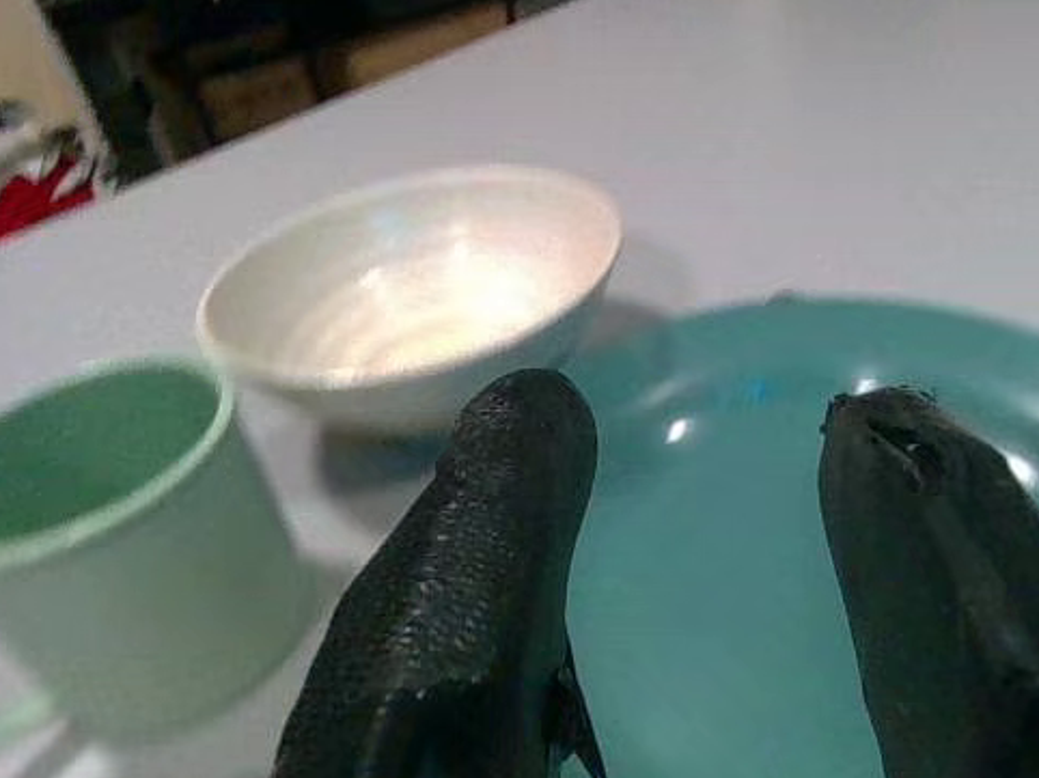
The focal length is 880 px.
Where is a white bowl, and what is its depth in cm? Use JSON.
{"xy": [427, 285], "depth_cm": 37.3}
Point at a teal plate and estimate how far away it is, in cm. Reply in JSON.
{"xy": [716, 658], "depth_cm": 22.9}
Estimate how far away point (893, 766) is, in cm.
7.9
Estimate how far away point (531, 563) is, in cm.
6.7
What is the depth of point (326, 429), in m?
0.34
